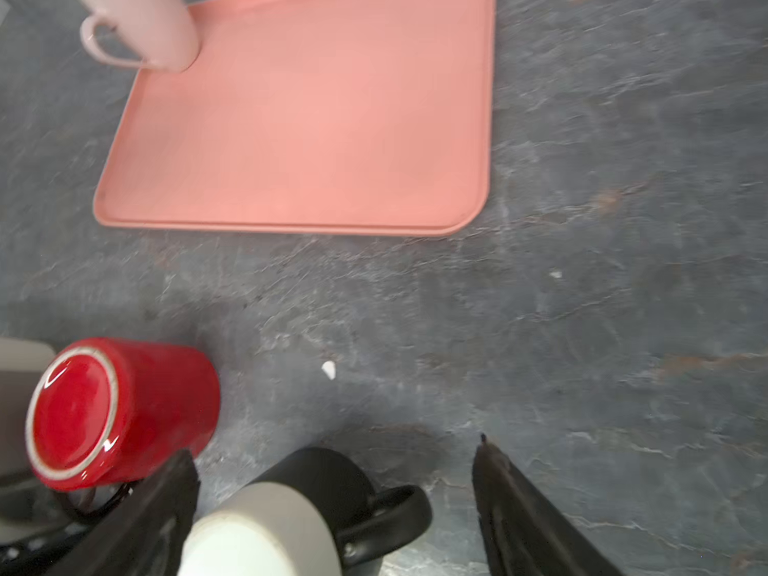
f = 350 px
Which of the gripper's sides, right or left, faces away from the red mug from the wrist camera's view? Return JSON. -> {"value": "right"}
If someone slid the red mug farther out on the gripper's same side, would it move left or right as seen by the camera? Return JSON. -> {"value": "left"}
